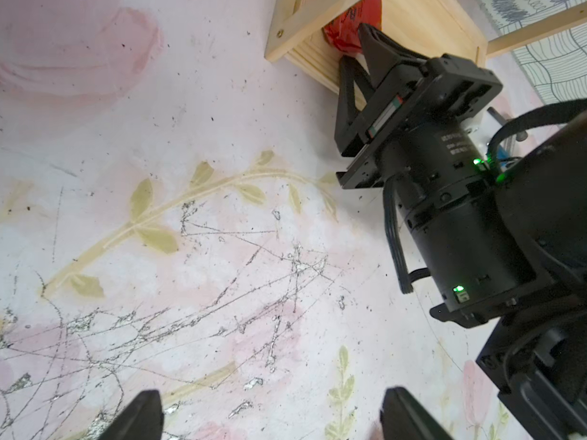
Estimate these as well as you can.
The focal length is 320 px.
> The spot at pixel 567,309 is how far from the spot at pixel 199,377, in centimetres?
approximately 21.8 centimetres
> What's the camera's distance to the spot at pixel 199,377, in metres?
approximately 0.226 metres
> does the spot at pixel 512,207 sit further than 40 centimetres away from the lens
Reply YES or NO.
NO
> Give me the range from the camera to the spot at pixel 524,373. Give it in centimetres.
approximately 16.1 centimetres
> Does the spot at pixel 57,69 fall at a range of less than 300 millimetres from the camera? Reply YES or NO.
YES
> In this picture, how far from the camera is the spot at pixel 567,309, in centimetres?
approximately 16.0 centimetres
